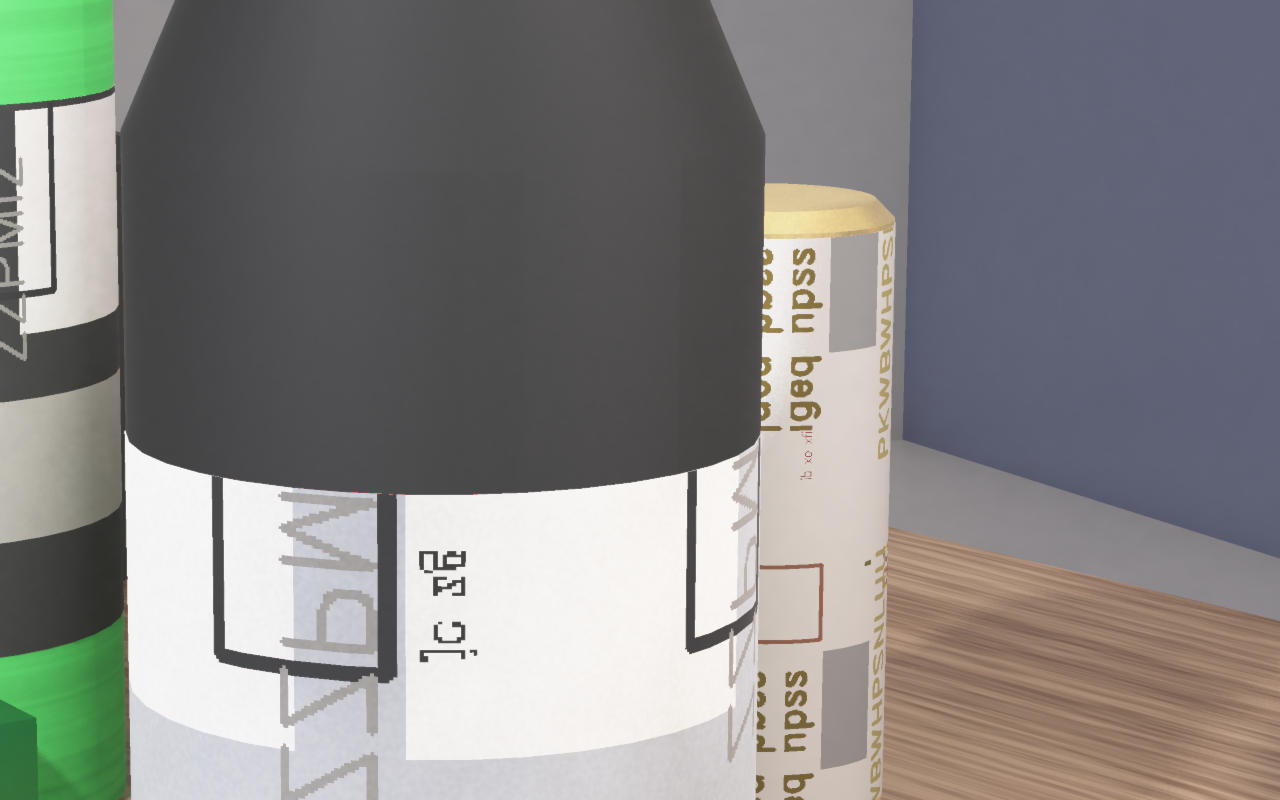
The picture puts point (653, 698) at a depth of 41 centimeters.
The z-distance from the camera to point (149, 629) is 42 centimeters.
Seen from the camera, point (46, 488) lies at a depth of 75 centimeters.
